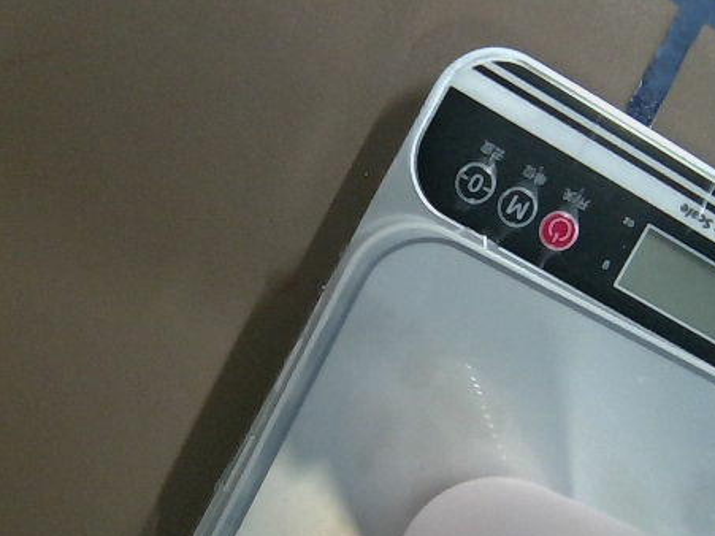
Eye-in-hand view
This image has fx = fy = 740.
[INFO] Euclidean distance the point at (316, 195) to the scale located at (481, 417) (millimeters): 84
[INFO] Euclidean distance the point at (167, 493) to the point at (457, 511) (millimeters): 97
[INFO] Euclidean distance the point at (224, 159) to the point at (547, 72) (millimeters): 99
[INFO] Euclidean distance the point at (302, 387) to the point at (306, 449) (millimeters): 18
[INFO] the scale located at (481, 417) depth (millimeters): 209
[INFO] the point at (547, 72) camera range (millimeters): 215
[INFO] depth at the point at (302, 387) (millimeters): 202
[INFO] camera proximity the point at (306, 449) vs the point at (167, 493): point at (306, 449)
